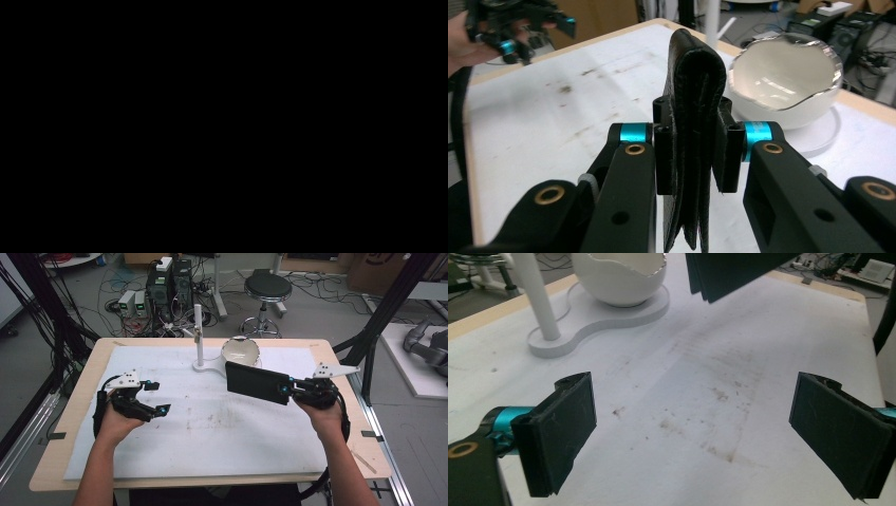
[request] From the camera's point of view, is point (880, 82) or the wallet at pixel (694, 105) farther away? Use a full sentence.
[reply] Seen from the camera, of the wallet at pixel (694, 105) and point (880, 82) the further one is point (880, 82).
[request] What's the depth of point (685, 104) in this frame? No need to be exact. Tell me briefly.
[reply] The z-distance from the camera to point (685, 104) is 9 cm.
[request] Which is closer to the camera if you compare point (781, 98) and point (659, 164)? Tell me briefly.
[reply] Depth-wise, of point (781, 98) and point (659, 164), the nearer is point (659, 164).
[request] Give the 3D distance separating the wallet at pixel (694, 105) and point (781, 98). No need to be exact. Use a full sentence.
[reply] A straight line from the wallet at pixel (694, 105) to point (781, 98) would be 27 cm long.
[request] How far away does point (671, 124) sit from the point where this was shot? No need to be exact. Tell me briefly.
[reply] The camera sees point (671, 124) at a depth of 9 cm.
